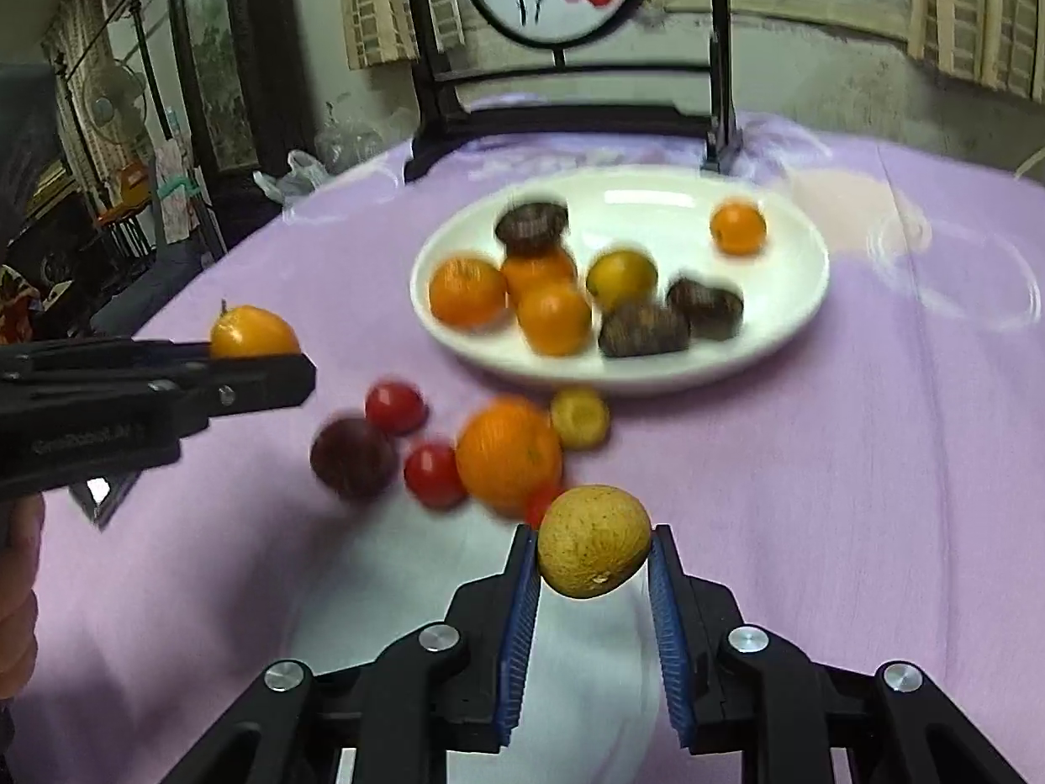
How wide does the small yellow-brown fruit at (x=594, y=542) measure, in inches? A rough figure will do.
1 inch
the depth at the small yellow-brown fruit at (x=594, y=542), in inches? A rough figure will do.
4 inches
